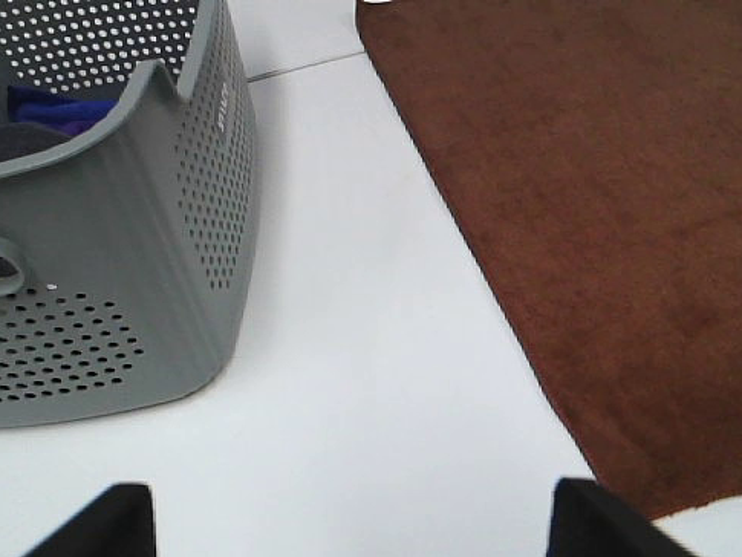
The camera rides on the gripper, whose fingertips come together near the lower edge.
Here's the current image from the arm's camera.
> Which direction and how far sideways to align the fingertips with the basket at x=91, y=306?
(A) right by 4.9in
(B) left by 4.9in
B
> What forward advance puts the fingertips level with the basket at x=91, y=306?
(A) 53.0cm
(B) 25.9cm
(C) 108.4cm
B
